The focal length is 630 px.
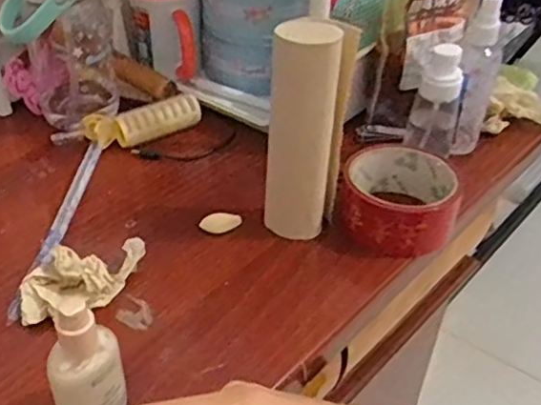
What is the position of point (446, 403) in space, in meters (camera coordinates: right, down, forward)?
(0.353, 0.412, 1.326)

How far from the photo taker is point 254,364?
0.42m

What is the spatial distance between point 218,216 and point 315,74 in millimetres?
152

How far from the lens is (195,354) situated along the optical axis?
42.2 centimetres

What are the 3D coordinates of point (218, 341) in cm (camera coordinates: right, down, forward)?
(-3.6, 9.7, 43.4)

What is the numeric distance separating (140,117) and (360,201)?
0.779 feet

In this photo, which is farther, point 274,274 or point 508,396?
point 508,396

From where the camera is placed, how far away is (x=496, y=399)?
1.32 metres

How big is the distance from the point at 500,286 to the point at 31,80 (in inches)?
47.86

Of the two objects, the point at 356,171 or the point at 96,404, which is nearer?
the point at 96,404

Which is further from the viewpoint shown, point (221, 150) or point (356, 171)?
point (221, 150)

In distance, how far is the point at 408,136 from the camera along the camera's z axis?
630mm

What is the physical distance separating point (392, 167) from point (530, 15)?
1293 mm

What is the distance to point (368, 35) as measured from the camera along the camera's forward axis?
599 millimetres

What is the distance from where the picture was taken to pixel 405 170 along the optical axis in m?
0.55

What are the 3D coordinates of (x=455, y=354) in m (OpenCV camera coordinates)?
(0.379, 0.317, 1.359)

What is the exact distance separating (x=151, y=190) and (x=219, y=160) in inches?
2.83

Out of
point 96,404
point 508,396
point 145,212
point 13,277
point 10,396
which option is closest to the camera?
point 96,404

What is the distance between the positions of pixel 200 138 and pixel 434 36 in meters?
0.24

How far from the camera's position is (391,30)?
584 mm

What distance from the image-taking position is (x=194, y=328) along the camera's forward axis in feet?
1.45

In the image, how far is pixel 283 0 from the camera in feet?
2.06

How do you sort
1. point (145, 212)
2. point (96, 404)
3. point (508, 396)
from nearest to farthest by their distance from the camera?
point (96, 404)
point (145, 212)
point (508, 396)
